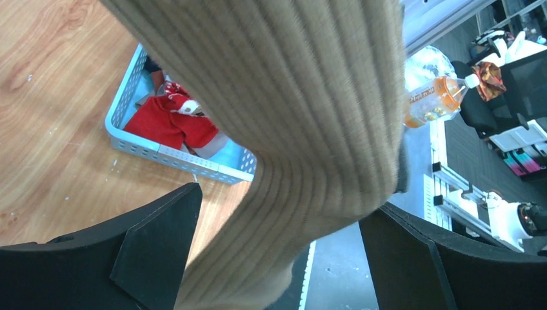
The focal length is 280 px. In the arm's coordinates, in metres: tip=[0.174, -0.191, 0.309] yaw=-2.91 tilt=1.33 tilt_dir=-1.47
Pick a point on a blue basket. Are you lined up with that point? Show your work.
Blue basket: pixel (211, 168)
Spot straight below the gripper: (277, 192)
Error right in the picture ≈ 0.020 m (measured in the arm's xy plane; from this camera angle, the point appears left of the landing spot)
Error up in the picture ≈ 0.093 m
Picture right, in the arm's axes = (cos(yaw), sin(yaw)) = (cos(-2.91), sin(-2.91)) = (-0.973, -0.230)
Picture up, in the arm's axes = (-sin(yaw), cos(yaw)) = (0.230, -0.973)
Move = error right × picture right + error up × picture up = 0.020 × (-0.973, -0.230) + 0.093 × (0.230, -0.973) = (0.002, -0.095) m
Goal = tip + move = (0.174, -0.191) + (0.002, -0.095) = (0.176, -0.286) m
Distance to move = √(0.002² + (-0.095)²) = 0.095 m
Lined up (within 0.02 m)? 0.095 ≥ 0.02, so no
